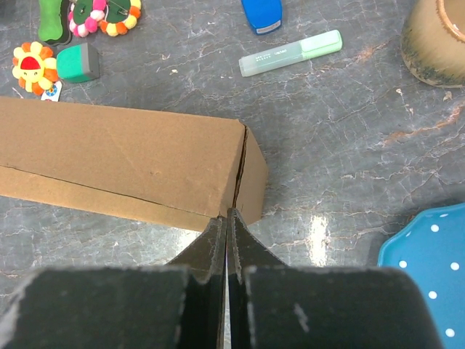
If the camera were pointing due north, would the tan cup at (x=431, y=39) be west or east of the blue eraser at (x=264, y=14)?
east
If the wrist camera rolled 180 degrees about its lens axis, on which side of the tan cup at (x=431, y=39) would the highlighter at (x=323, y=43) appear, right or left?
right
For someone looking through this camera's viewfinder, is the highlighter at (x=323, y=43) on their left or right?
right
